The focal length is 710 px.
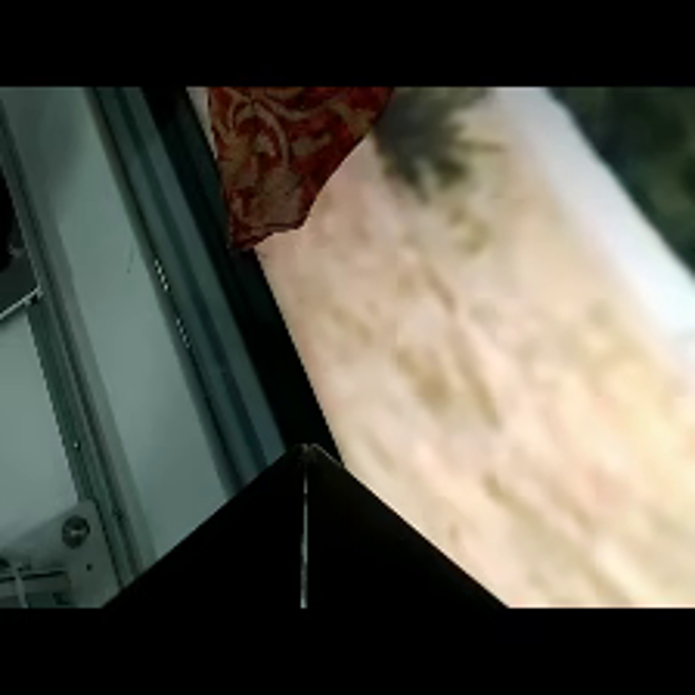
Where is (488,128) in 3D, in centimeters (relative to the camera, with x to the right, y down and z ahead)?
(10.0, -13.6, 37.9)

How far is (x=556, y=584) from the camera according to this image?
34.7 cm

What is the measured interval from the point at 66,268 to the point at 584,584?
0.414m

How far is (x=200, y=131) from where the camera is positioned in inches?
19.44

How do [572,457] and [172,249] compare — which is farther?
[172,249]

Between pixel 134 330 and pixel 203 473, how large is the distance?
0.390ft

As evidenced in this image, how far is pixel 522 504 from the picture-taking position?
1.179ft

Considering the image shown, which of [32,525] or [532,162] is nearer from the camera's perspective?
[532,162]

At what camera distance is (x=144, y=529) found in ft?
1.535

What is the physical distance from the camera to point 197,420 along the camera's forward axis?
465 millimetres

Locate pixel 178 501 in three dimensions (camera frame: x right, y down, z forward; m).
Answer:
(-0.079, 0.076, 0.460)

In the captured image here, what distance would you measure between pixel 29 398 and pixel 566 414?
38.1 centimetres

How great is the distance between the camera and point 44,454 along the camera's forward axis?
51.7 centimetres

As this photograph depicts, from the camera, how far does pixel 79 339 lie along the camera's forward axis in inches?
20.60

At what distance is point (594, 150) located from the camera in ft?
1.164

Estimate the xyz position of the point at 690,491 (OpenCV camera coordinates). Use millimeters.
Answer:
(178, 49, 326)

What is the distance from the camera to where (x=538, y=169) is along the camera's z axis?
14.42 inches

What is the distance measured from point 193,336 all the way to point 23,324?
0.529ft

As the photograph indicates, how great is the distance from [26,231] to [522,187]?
0.379 m

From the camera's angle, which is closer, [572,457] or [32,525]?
[572,457]

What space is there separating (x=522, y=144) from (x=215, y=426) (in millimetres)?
244
